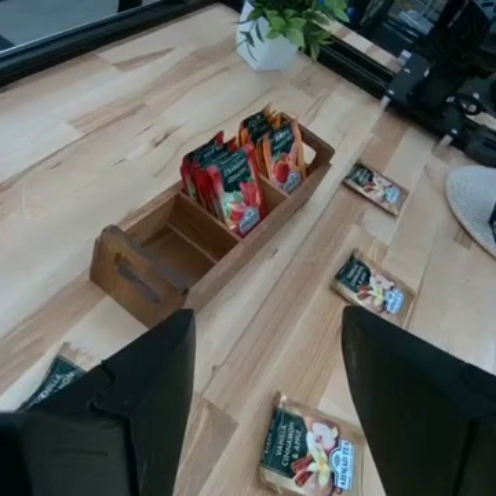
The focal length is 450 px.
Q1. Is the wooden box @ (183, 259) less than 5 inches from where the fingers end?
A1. no

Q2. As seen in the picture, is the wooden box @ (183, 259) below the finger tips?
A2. no

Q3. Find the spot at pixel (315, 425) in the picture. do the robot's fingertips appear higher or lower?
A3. higher

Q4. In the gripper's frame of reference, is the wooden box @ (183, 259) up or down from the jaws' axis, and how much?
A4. 2.9 inches down

